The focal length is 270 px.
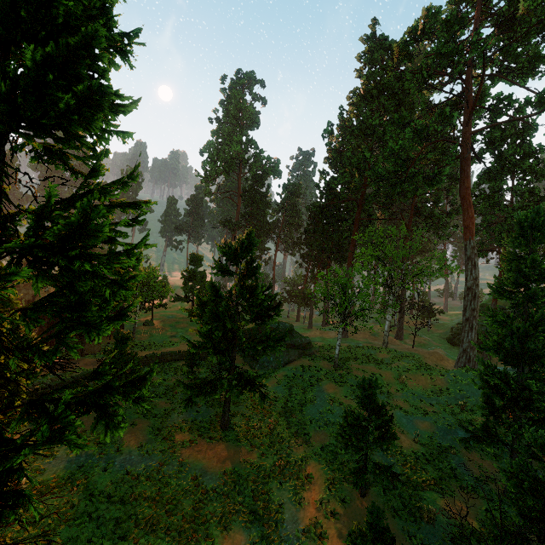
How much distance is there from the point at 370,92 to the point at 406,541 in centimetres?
4464

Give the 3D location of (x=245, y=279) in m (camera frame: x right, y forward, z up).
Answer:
(-1.84, 18.70, -0.50)

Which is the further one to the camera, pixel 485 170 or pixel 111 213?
pixel 485 170

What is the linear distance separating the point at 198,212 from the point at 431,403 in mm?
68299

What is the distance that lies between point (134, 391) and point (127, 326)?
123 ft

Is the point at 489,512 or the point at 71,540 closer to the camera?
the point at 71,540

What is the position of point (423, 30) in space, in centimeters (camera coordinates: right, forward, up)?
(1527, 2753, 2448)

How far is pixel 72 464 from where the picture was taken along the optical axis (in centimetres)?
1488

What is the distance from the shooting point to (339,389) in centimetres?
2338

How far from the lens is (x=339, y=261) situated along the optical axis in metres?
43.7

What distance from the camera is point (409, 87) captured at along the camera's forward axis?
100 feet

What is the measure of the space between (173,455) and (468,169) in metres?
37.1

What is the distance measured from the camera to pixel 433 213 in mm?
42781

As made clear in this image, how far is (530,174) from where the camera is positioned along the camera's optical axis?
30688 millimetres

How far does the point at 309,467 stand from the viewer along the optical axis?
16312mm

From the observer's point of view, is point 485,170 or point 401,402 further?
point 485,170

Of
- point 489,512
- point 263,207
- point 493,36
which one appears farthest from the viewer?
point 263,207

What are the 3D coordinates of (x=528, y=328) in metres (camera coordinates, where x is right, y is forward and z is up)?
(15.70, 16.72, -3.42)

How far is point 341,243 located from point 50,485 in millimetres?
42238

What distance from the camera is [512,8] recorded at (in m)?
29.5

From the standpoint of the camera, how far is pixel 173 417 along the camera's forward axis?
1989 centimetres

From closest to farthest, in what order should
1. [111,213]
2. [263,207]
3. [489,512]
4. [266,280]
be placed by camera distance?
[111,213]
[489,512]
[263,207]
[266,280]

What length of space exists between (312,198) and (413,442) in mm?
66662
